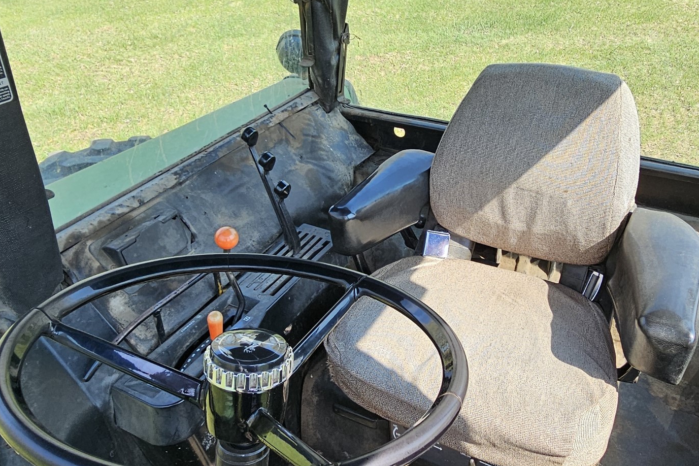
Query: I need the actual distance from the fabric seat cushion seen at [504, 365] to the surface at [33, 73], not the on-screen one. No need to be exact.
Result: About 0.8 metres
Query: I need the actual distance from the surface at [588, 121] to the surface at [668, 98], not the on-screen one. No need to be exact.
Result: About 0.4 metres
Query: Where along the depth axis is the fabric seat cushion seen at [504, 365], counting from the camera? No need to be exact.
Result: About 1.2 metres
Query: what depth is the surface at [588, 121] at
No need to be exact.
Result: About 1.3 metres
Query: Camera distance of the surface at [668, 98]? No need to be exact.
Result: About 1.7 metres
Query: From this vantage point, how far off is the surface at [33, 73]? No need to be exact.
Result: About 1.2 metres
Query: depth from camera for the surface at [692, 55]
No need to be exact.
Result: About 1.7 metres
